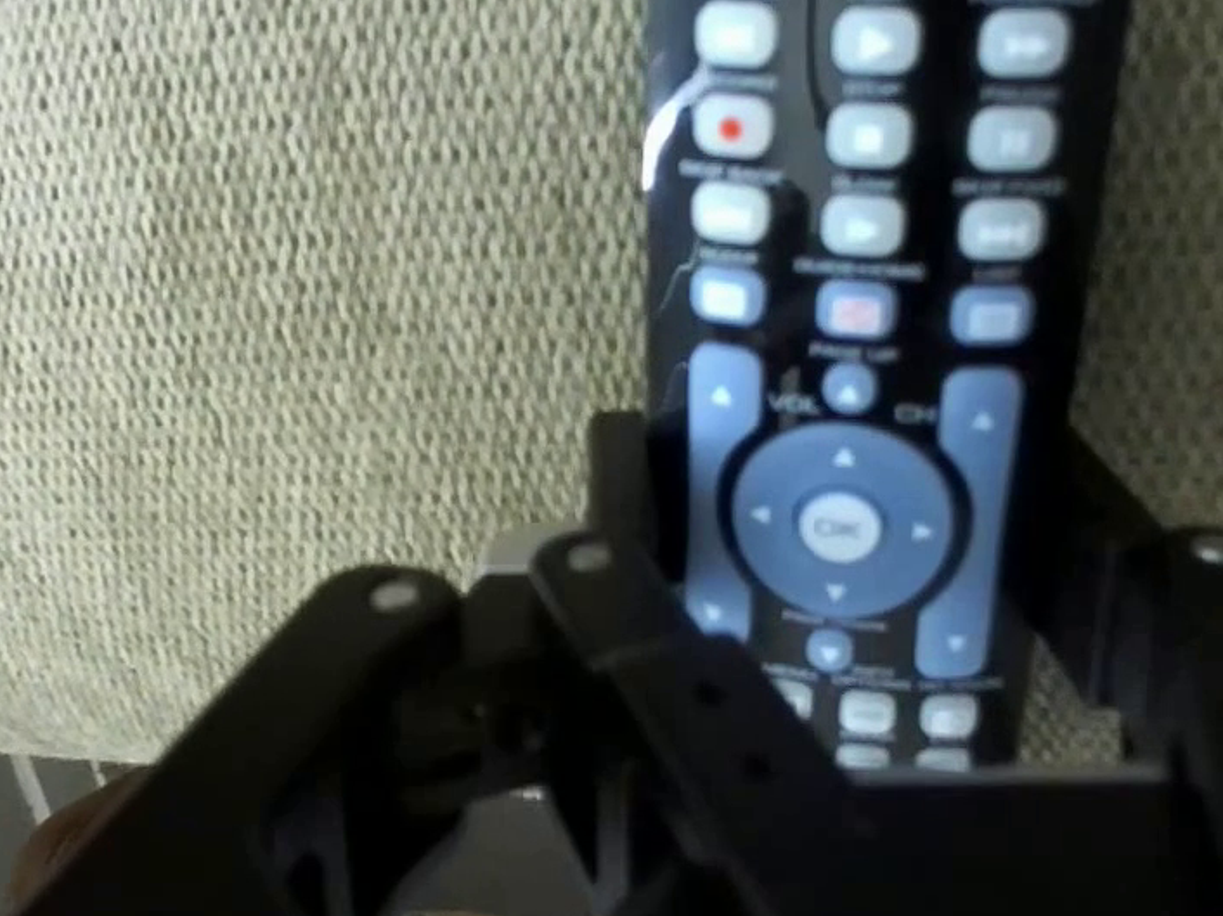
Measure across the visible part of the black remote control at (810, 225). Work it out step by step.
Physical size ≈ 4.7 cm
Edge pixels: (651, 223), (1092, 231)
Size in pixels = √((1092 - 651)² + (231 - 223)²) = 441 px
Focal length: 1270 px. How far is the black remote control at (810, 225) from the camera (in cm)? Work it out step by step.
Distance = focal length × physical size / size in pixels = 1270 × 4.7 / 441 = 13.5 cm
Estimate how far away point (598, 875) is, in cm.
11.2
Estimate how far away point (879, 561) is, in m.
0.149
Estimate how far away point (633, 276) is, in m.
0.182
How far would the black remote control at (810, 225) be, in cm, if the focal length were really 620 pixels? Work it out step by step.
Distance = focal length × physical size / size in pixels = 620 × 4.7 / 441 = 6.6 cm
